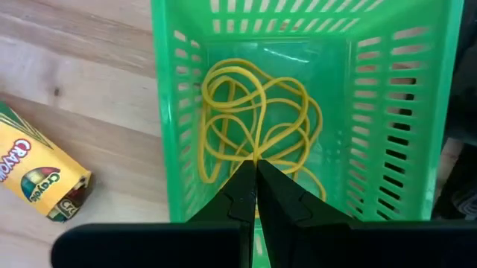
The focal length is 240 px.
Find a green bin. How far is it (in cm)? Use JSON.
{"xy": [186, 134], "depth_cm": 11.0}
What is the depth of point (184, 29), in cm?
10.5
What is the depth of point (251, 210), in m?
0.07
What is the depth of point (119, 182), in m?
0.16
